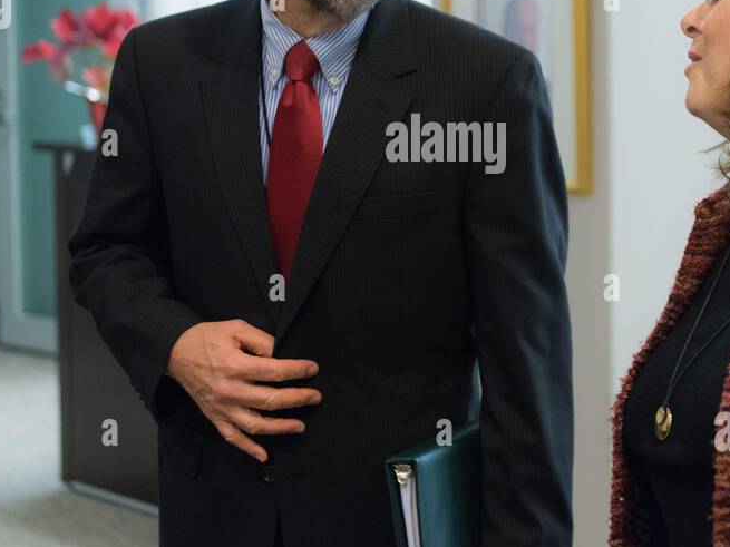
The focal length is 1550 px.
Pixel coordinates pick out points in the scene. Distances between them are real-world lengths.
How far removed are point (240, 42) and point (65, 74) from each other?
9.95ft

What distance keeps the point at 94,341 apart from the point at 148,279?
3.13 m

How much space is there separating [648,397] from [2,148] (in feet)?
20.3

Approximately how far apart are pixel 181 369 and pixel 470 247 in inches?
14.1

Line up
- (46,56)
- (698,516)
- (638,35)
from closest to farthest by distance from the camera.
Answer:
(698,516)
(638,35)
(46,56)

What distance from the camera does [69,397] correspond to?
16.8 ft

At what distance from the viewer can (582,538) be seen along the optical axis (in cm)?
388

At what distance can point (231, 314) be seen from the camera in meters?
1.82

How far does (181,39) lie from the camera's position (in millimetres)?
1912

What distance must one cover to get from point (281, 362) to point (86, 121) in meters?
5.70

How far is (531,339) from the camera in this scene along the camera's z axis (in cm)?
177

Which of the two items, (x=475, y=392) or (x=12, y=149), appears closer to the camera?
(x=475, y=392)

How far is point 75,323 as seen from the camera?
4.99 metres

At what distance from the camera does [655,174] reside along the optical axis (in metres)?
3.79

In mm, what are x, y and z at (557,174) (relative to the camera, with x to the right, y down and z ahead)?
(230, -118, 1836)

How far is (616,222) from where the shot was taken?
12.2ft

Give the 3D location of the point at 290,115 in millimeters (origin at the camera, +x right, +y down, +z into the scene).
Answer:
(-88, -188, 1838)

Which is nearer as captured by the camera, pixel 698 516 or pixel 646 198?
pixel 698 516

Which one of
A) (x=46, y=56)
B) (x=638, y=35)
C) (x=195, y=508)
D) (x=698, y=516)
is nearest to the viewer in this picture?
(x=698, y=516)

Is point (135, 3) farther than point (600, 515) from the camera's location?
Yes

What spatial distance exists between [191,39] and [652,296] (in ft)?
7.01

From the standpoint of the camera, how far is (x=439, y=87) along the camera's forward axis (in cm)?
181

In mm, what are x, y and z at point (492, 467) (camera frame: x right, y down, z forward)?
(146, 222, 1789)
